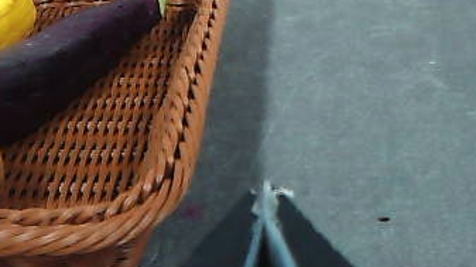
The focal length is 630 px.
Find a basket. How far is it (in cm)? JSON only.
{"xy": [105, 170], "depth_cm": 30.6}
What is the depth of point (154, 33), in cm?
41.4
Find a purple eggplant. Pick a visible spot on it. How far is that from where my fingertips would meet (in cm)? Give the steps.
Where the fingertips would meet: at (270, 205), depth ≈ 13.4 cm
Purple eggplant: at (7, 92), depth ≈ 29.4 cm
Forward = object depth - fingertip depth = 29.4 - 13.4 = 16.0 cm
Right of the fingertips ≈ -12.1 cm
Down from the fingertips ≈ -2.1 cm
Distance = sqrt(forward^2 + right^2 + down^2) = sqrt(16.0^2 + (-12.1)^2 + (-2.1)^2) = 20.2 cm
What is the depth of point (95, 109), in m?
0.345
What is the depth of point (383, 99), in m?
0.371
